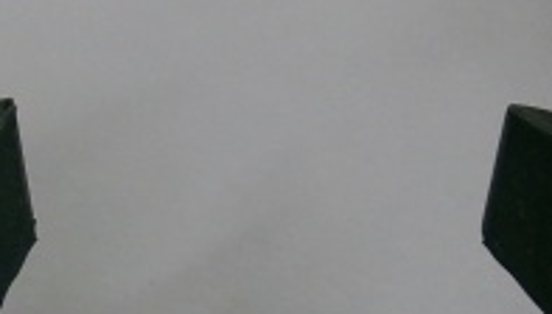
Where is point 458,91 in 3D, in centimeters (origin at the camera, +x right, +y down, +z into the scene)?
(6.9, -2.5, 24.2)

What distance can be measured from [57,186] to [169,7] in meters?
0.093

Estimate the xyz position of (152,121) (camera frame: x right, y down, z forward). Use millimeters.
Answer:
(-42, -12, 203)

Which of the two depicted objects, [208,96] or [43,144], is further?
[208,96]

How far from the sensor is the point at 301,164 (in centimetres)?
20.5

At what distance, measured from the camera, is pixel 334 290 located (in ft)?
0.588

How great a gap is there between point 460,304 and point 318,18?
0.126 metres

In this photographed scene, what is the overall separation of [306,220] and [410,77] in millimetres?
82

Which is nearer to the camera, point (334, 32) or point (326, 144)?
point (326, 144)

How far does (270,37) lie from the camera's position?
239mm

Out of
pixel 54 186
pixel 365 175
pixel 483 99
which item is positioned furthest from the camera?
pixel 483 99

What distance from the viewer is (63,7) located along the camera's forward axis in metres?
0.227

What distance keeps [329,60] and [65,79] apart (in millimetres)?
98

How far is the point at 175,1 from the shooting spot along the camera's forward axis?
0.790ft

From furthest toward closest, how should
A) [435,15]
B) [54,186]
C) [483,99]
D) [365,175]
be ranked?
[435,15]
[483,99]
[365,175]
[54,186]

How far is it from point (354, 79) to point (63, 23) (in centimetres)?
11.0

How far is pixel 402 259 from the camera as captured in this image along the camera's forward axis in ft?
0.625

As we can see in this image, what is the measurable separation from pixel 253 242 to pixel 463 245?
6.8 cm

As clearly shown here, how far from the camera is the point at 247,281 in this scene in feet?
0.573

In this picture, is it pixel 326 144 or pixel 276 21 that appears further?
pixel 276 21

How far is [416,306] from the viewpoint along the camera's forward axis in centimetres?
18.1

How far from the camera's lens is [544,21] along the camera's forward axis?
0.280 meters

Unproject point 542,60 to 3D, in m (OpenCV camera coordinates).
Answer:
(0.109, -0.039, 0.263)
